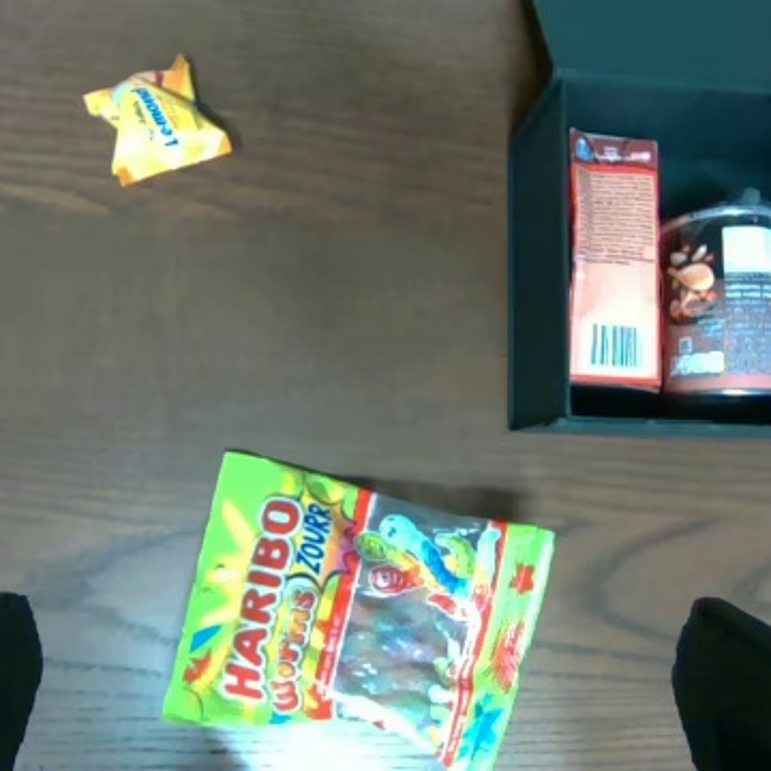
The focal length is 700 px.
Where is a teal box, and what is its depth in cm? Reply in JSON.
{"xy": [748, 82], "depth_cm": 37.0}
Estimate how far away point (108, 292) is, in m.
0.404
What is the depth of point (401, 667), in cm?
35.9
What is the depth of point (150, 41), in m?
0.424
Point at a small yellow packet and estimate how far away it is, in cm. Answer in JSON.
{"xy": [172, 138], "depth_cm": 38.0}
